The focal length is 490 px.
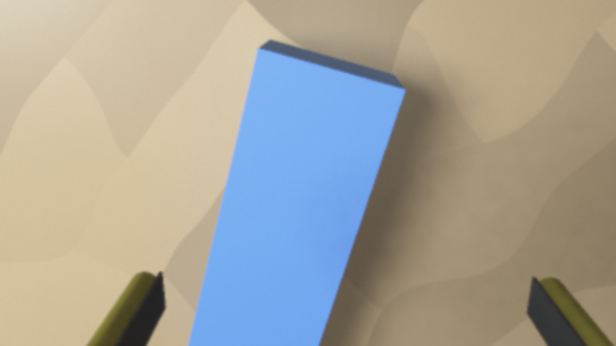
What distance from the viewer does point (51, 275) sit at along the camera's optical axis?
22.9 cm

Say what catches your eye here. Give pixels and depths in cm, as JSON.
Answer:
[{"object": "block", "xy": [286, 226], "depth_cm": 17.9}]

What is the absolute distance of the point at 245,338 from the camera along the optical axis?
0.198m

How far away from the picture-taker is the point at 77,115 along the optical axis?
20.1 centimetres

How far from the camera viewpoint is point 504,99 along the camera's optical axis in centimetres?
18.9

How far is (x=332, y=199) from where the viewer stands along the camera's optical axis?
0.572 feet

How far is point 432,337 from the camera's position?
230 millimetres

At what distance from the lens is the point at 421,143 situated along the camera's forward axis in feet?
0.647

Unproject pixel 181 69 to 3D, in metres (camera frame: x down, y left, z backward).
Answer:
(-0.041, 0.049, -0.192)

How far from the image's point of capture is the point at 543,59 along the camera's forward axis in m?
0.183
